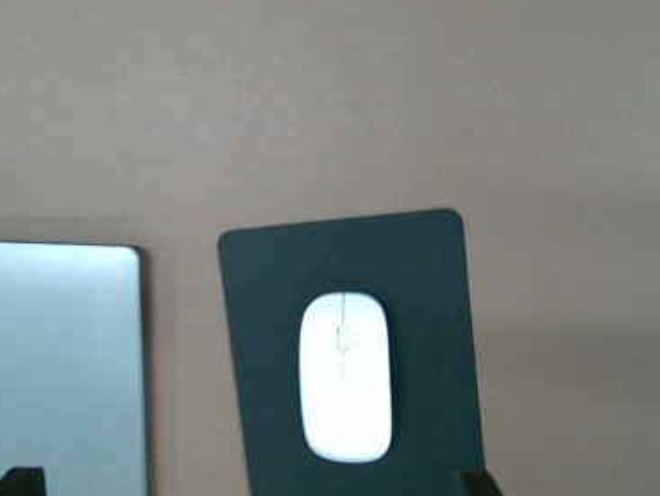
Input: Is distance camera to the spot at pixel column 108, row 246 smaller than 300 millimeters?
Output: nope
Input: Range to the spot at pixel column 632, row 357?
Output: Roughly 440 millimeters.
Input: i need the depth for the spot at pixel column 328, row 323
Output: Roughly 450 millimeters.
